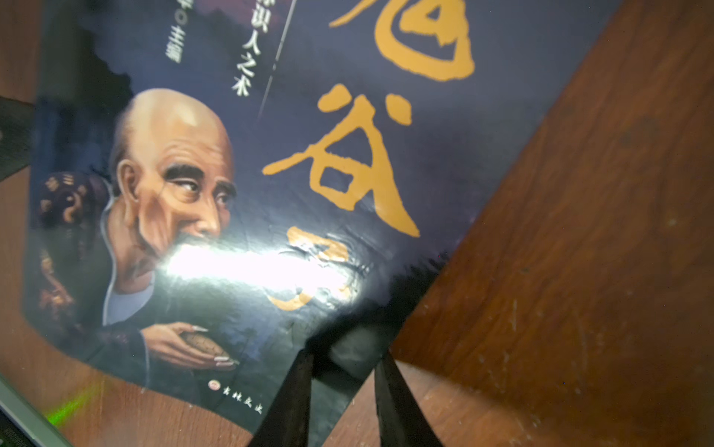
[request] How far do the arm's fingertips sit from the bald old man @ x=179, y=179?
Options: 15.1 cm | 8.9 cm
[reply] 8.9 cm
